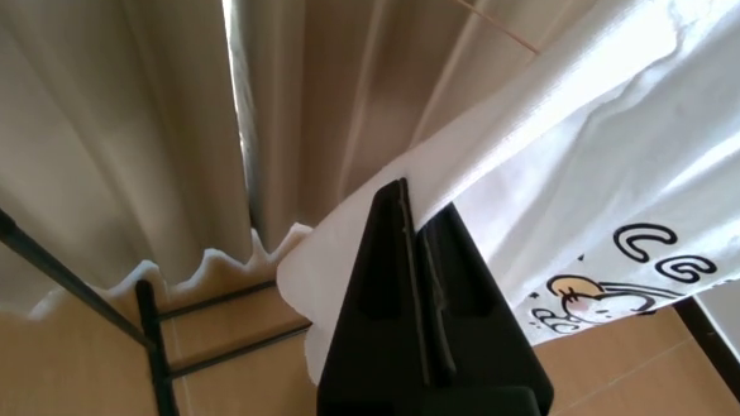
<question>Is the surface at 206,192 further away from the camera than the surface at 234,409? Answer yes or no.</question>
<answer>no</answer>
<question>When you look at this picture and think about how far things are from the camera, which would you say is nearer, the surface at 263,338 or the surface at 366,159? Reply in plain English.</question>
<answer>The surface at 366,159 sits closer.</answer>
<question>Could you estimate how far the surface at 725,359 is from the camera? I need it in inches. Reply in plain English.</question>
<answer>I'd estimate 54.5 inches.</answer>
